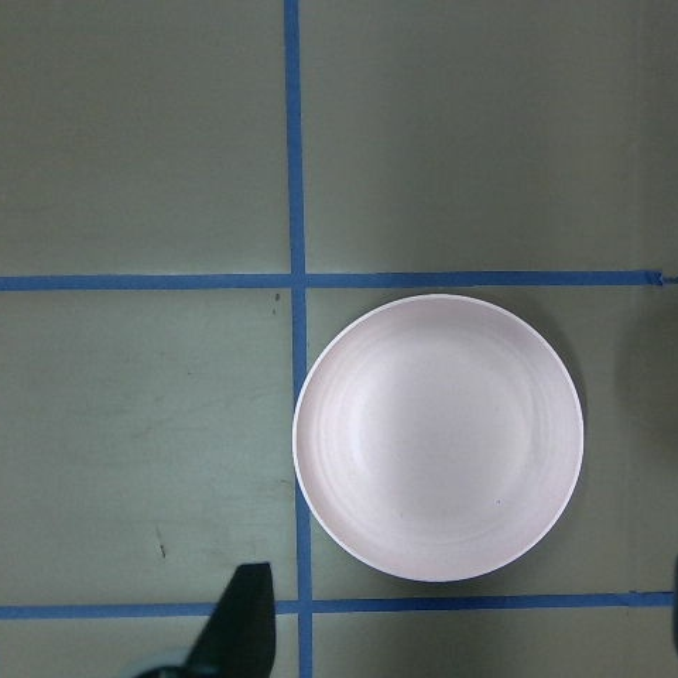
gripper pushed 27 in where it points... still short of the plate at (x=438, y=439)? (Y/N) N
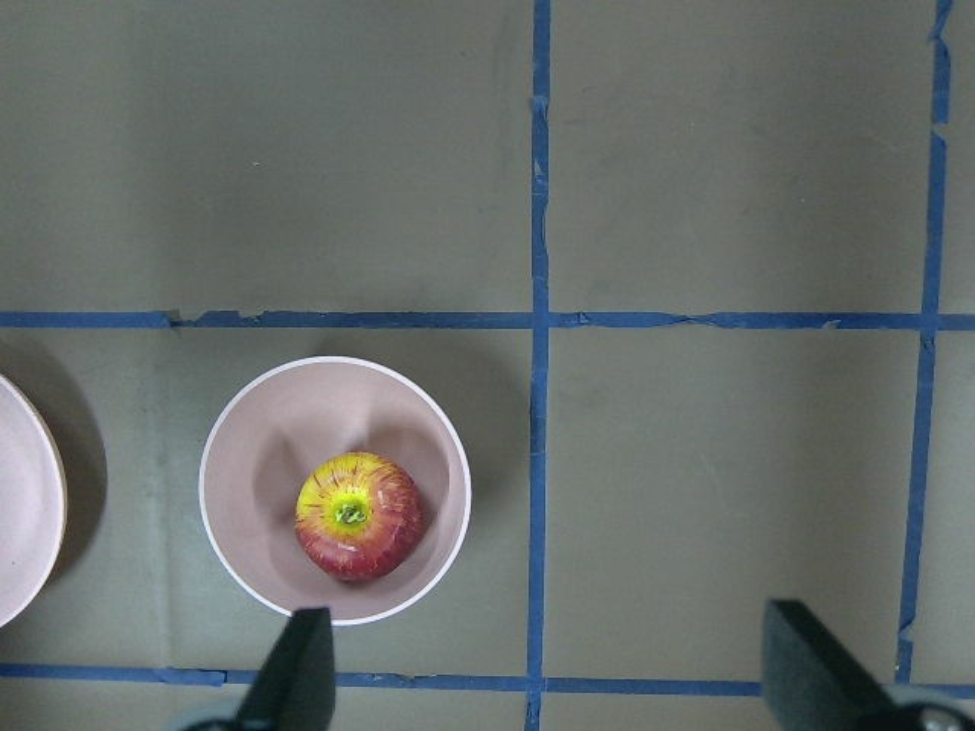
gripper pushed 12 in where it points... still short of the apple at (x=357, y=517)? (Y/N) N
